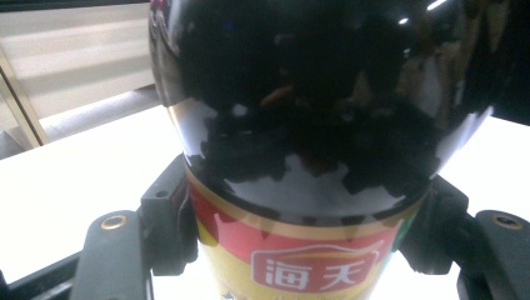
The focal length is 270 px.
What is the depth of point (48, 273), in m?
0.06
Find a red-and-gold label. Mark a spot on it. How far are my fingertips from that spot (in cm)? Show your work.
Where the fingertips would meet: pixel (288, 168), depth ≈ 11.4 cm
Red-and-gold label: pixel (279, 260), depth ≈ 6.3 cm
Forward = object depth - fingertip depth = 6.3 - 11.4 = -5.1 cm
Right of the fingertips ≈ -0.6 cm
Down from the fingertips ≈ 1.8 cm
Straight-line distance = √(forward² + right² + down²) = √((-5.1)² + (-0.6)² + 1.8²) = 5.4 cm
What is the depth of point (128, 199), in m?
0.23
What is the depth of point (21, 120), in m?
1.09
